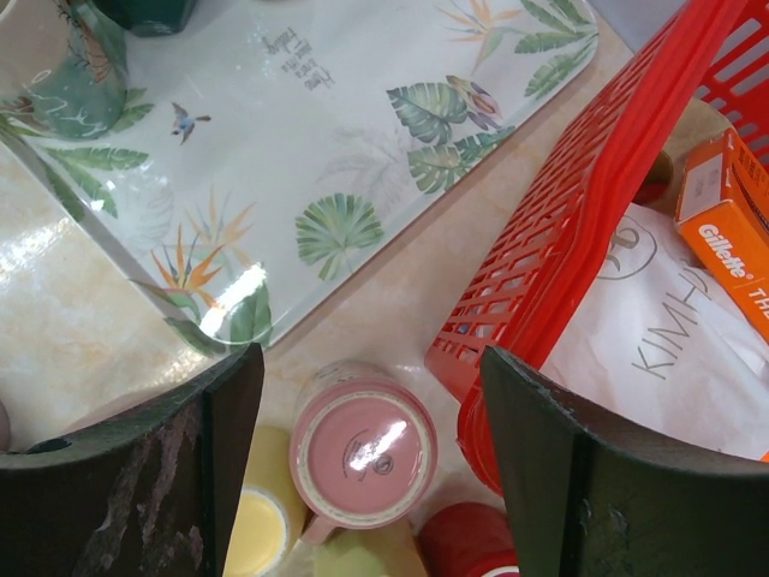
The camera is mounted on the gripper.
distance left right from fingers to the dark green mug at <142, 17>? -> Left 16.6 centimeters
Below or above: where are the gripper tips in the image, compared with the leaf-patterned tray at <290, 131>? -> Below
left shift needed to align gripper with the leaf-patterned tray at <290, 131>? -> Yes
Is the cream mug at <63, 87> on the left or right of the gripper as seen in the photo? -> Left
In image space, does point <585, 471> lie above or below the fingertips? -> Below
